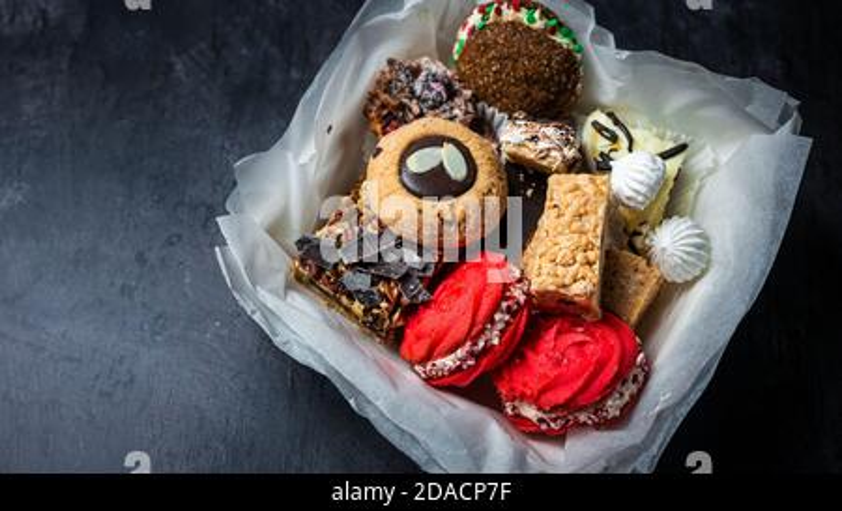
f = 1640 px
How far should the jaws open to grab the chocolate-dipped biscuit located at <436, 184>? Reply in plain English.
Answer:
The physical width of the chocolate-dipped biscuit located at <436, 184> comes out to 0.06 m.
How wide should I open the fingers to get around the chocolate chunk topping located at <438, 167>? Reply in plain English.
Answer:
The breadth of the chocolate chunk topping located at <438, 167> is about 0.03 m.
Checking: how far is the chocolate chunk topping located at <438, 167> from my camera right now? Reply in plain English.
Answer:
The camera is separated from the chocolate chunk topping located at <438, 167> by 0.66 m.
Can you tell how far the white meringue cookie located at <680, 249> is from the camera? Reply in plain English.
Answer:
The distance between the lens and the white meringue cookie located at <680, 249> is 0.67 m.
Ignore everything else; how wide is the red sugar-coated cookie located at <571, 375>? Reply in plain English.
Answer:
The breadth of the red sugar-coated cookie located at <571, 375> is about 0.06 m.
